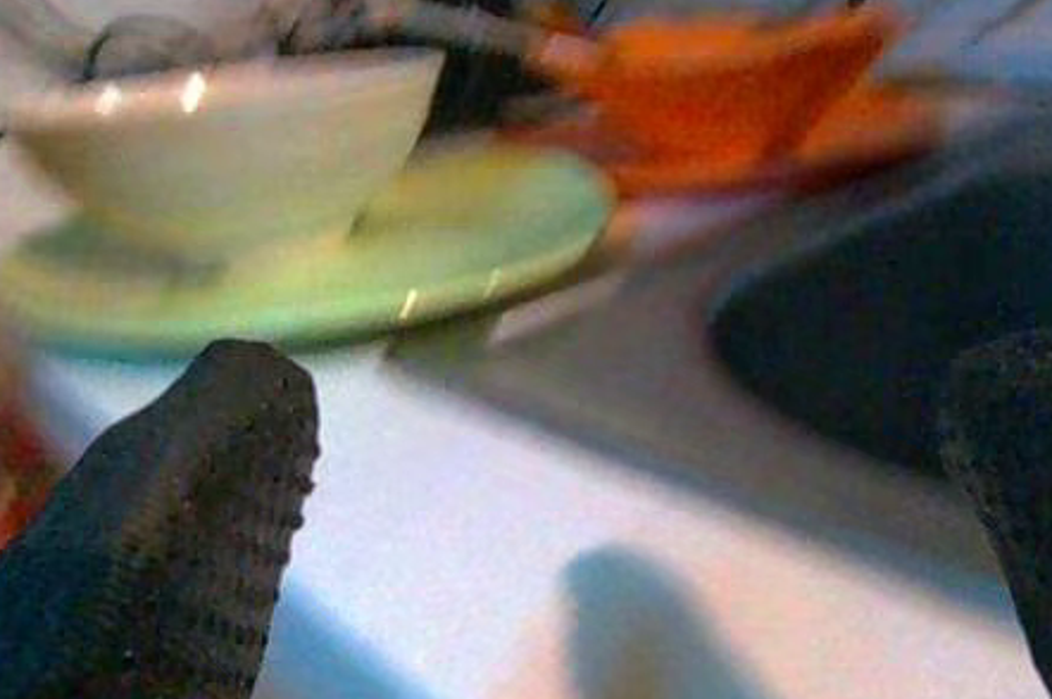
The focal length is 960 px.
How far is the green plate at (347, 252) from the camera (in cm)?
32.8
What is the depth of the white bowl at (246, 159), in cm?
32.1
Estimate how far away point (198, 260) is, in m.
0.336
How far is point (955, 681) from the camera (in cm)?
13.3
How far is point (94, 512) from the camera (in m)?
0.066
